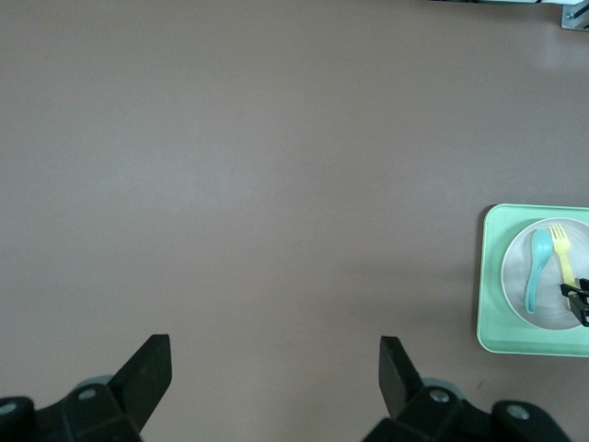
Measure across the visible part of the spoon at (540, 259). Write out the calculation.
Physical size ~ 15.2 cm
Opposite edges: (533, 313), (544, 229)
Apparent size = sqrt((544 - 533)**2 + (313 - 229)**2) = 85 px
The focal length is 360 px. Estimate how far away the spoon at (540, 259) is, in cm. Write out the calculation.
Distance from the camera = focal length * physical size / apparent size = 360 * 15.2 / 85 = 64.4 cm
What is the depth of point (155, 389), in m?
0.136
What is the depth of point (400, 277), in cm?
64.1
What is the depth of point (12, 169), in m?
0.637
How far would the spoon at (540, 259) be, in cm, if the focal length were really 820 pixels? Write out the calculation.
Distance from the camera = focal length * physical size / apparent size = 820 * 15.2 / 85 = 146.6 cm
